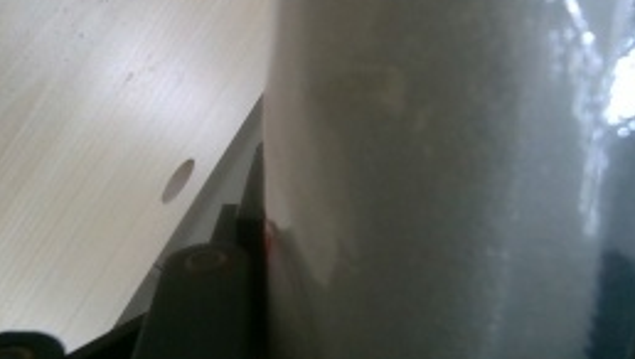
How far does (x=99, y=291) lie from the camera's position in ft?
1.62

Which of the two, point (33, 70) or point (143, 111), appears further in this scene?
point (143, 111)

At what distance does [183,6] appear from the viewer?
0.34 meters

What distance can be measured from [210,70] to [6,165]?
0.21 m

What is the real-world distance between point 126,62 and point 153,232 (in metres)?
0.26

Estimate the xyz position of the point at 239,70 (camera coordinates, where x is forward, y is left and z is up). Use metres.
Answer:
(0.514, 0.075, 0.107)

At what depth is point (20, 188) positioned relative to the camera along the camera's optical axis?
28.8cm

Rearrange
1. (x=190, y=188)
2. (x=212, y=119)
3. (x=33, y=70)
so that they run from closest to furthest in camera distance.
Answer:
(x=33, y=70) → (x=212, y=119) → (x=190, y=188)

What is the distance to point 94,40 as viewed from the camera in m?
0.27

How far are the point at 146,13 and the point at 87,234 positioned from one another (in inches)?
7.19

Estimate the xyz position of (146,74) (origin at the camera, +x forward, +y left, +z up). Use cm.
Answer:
(34.4, 11.1, 6.8)

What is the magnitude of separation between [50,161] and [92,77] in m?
0.05

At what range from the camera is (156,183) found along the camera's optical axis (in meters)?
0.47

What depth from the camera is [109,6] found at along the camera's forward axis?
267 mm

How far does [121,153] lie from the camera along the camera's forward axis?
37.6 centimetres

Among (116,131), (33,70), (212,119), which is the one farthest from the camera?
(212,119)

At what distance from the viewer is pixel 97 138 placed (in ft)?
1.09

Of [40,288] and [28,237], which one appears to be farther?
[40,288]

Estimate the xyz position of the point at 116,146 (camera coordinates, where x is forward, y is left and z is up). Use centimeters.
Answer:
(36.5, 13.7, 2.3)

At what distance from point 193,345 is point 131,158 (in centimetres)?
35.9

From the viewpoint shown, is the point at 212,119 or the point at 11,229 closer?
the point at 11,229

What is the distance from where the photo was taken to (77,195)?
350 millimetres
